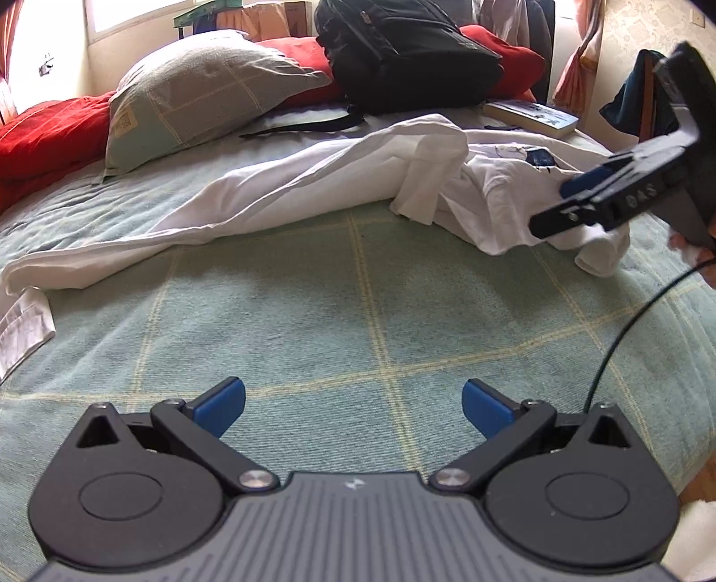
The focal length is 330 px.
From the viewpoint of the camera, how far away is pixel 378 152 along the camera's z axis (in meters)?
0.26

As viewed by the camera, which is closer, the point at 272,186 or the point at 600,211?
the point at 600,211

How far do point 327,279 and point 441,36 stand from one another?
57.4 centimetres

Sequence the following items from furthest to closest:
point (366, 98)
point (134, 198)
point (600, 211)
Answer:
point (366, 98) > point (134, 198) > point (600, 211)

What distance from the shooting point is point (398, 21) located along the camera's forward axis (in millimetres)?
456

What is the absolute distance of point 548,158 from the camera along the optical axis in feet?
0.84

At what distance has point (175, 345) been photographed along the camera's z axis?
19.7cm

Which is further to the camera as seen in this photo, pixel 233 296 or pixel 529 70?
pixel 529 70

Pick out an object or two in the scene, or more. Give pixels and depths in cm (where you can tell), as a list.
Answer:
- green checked bedspread (358, 313): 21.5 cm
- black backpack (403, 49): 44.6 cm
- grey-green pillow (198, 95): 46.5 cm
- black cable (632, 321)
- book (532, 116): 58.0 cm
- crumpled white shirt (313, 182): 26.2 cm

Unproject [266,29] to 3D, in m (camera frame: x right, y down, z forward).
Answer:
(-0.438, -1.356, 1.206)

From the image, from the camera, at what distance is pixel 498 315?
0.21m

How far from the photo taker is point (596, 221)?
5.93 inches

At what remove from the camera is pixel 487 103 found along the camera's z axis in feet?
2.09

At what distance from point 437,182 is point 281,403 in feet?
0.67

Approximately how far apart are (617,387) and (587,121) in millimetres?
2088

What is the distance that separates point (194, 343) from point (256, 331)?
0.04 metres

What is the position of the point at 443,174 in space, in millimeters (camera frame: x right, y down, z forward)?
(73, -103, 251)

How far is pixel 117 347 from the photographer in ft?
0.64
